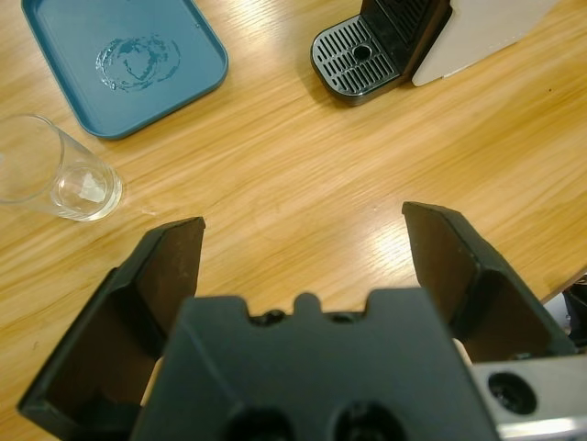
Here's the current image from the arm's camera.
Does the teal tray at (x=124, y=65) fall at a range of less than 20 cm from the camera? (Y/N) N
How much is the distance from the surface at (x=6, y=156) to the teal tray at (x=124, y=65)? about 14.9 cm
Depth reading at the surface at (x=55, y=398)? about 5.3 cm
